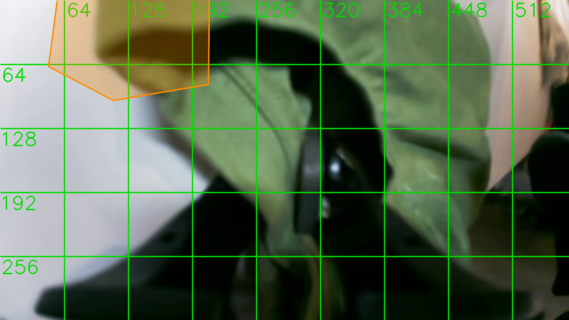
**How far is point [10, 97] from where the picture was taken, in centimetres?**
6.5 cm

